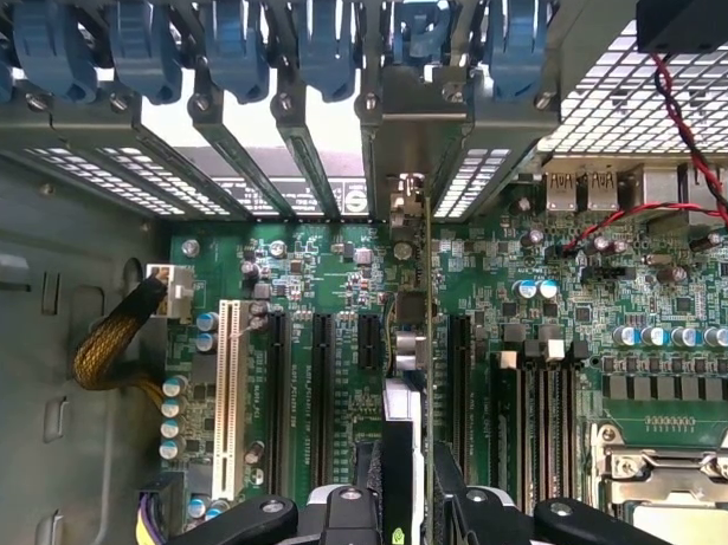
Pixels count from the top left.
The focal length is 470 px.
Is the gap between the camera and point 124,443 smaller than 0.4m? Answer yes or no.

Yes.

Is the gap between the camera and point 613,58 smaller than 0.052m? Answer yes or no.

No.

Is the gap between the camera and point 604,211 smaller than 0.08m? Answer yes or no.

No.

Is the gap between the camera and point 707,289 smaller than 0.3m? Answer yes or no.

Yes.

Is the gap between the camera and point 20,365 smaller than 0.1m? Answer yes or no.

No.

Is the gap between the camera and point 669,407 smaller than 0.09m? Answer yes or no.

No.

